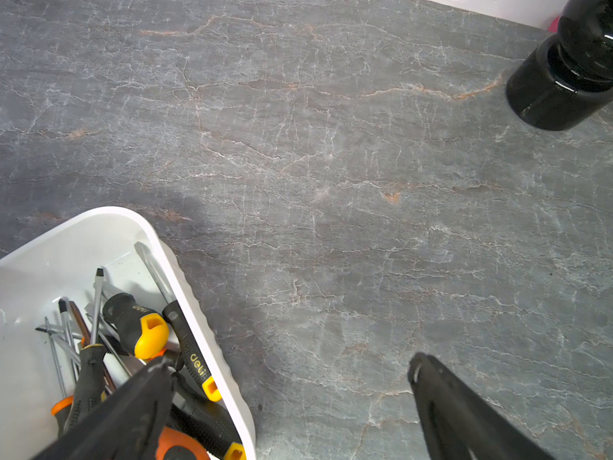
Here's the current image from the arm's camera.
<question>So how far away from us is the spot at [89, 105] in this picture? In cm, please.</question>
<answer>Approximately 30.9 cm.</answer>
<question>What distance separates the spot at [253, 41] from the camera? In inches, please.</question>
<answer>The camera is 13.7 in from the spot at [253, 41].</answer>
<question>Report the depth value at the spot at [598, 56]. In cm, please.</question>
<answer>The depth is 25.4 cm.</answer>
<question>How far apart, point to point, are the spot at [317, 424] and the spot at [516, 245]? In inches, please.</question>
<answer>The distance is about 10.0 in.</answer>
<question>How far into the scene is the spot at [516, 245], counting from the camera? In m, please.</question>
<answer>It's about 0.281 m away.</answer>
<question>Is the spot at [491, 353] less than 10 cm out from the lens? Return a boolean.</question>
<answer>false</answer>
